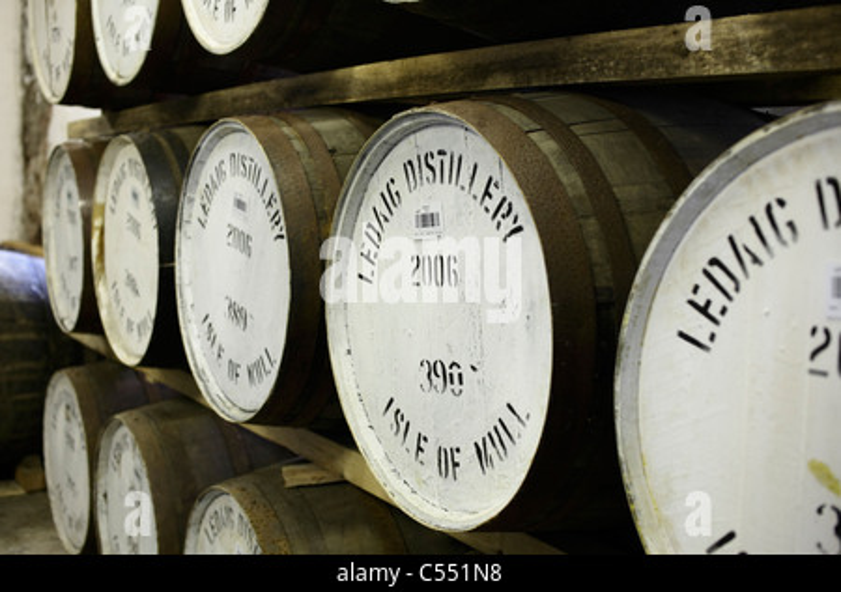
How far off is the white painted barrel head seen at (440, 320) from whoever took this picture?
5.7 ft

Does the spot at pixel (354, 133) appear closer to the camera than the wooden whisky barrel seen at (501, 299) in this picture?
No

which is deeper the spot at pixel (703, 480) or the spot at pixel (299, 396)
The spot at pixel (299, 396)

